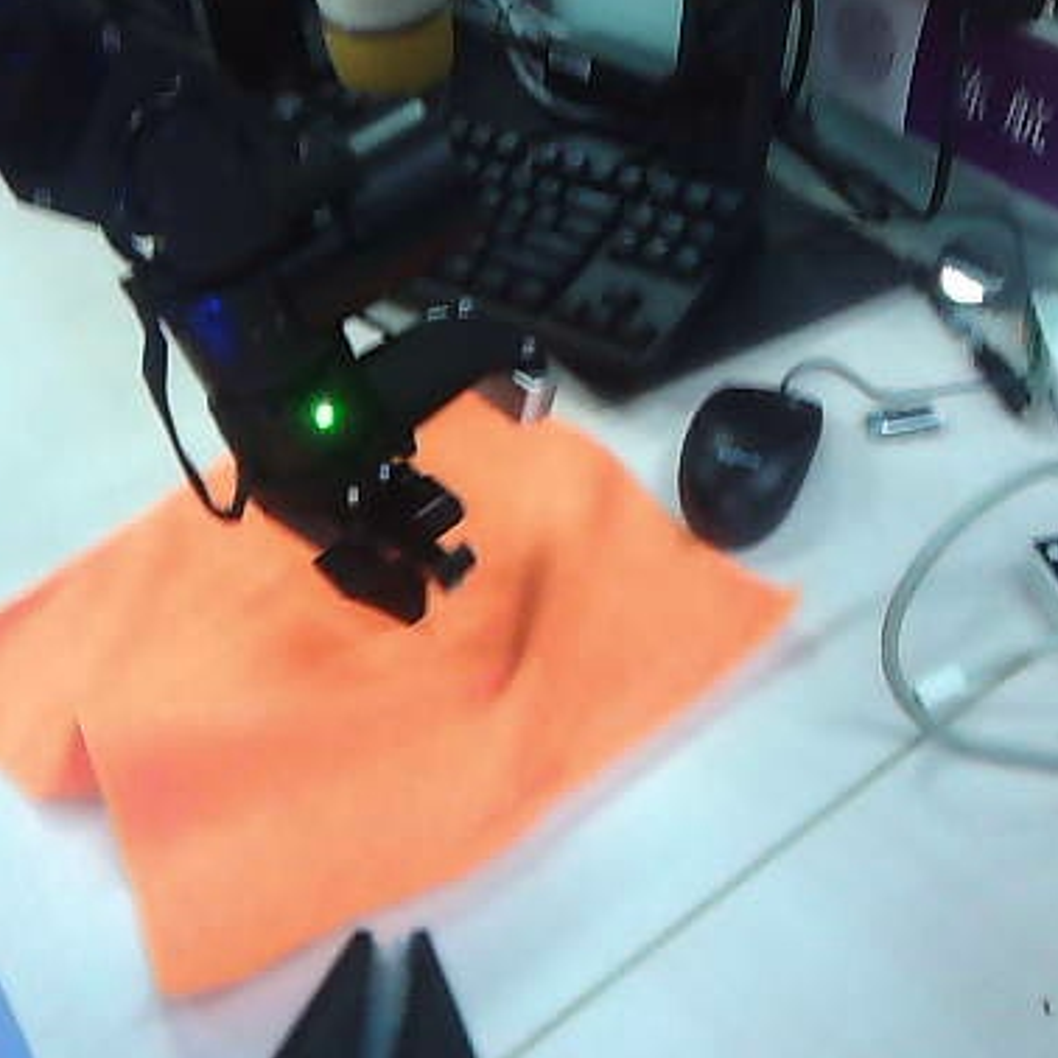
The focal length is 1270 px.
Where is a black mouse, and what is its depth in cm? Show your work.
Location: (748, 443)
Edges: (683, 442), (801, 486)
Apparent size = √((801 − 683)² + (486 − 442)²) = 126 px
True size ≈ 6.0 cm
Depth = focal length × true size / apparent size = 1270 × 6.0 / 126 = 60.5 cm
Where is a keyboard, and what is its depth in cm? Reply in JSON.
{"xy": [605, 244], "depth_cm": 70.0}
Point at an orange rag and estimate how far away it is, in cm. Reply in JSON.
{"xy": [300, 757], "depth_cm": 52.0}
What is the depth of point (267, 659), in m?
0.565
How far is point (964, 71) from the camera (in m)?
0.661
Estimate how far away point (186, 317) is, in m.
0.422
